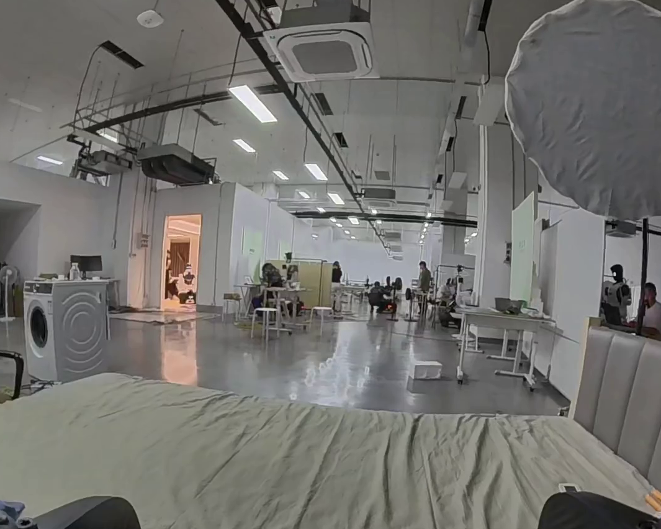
> What distance separates the spot at pixel (341, 46) from the camera? Tell me briefly.
Maybe 3.18 metres.
> Give me the direct distance from the spot at pixel (341, 46) to the spot at pixel (128, 100). Tell me briefly.
About 6.25 metres.
> What is the depth value of the spot at pixel (128, 100)? Answer in a sentence.
The depth is 6.90 metres.
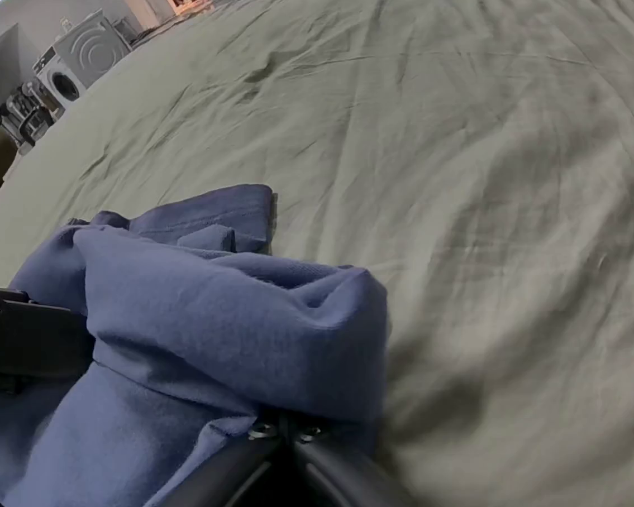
> What distance separates the spot at pixel (454, 202) from the camera? Tell me briefly.
Maybe 0.13 metres.
> Give me the direct distance from the spot at pixel (544, 141) to the spot at pixel (454, 202). Tell me briefly.
About 0.07 metres.
> What is the depth value of the spot at pixel (410, 439)? Answer in a sentence.
The depth is 0.09 metres.
